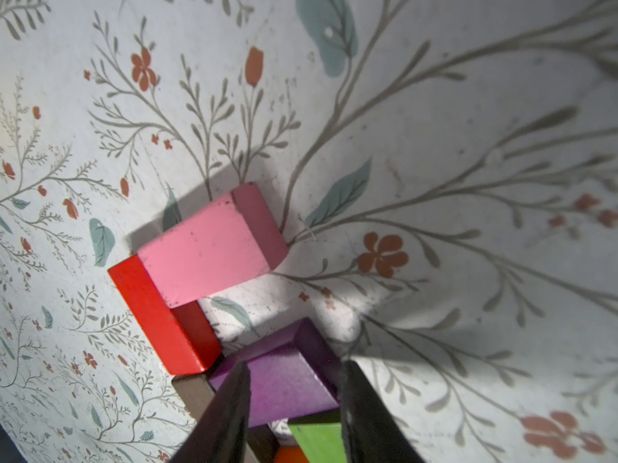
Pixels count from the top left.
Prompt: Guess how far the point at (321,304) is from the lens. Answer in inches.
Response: 4.0

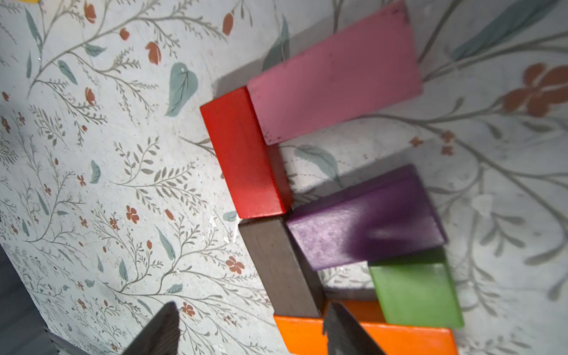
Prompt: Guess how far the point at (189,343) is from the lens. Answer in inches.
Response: 9.1

